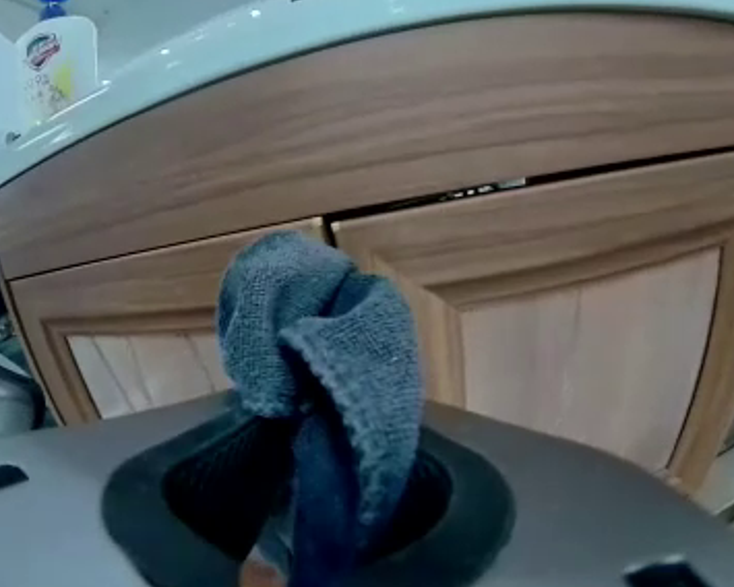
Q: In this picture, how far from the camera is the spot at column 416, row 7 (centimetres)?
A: 9.8 cm
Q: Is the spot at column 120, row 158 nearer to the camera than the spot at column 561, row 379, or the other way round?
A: the spot at column 120, row 158
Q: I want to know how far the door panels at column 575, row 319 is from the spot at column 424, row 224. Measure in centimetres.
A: 9.5 cm
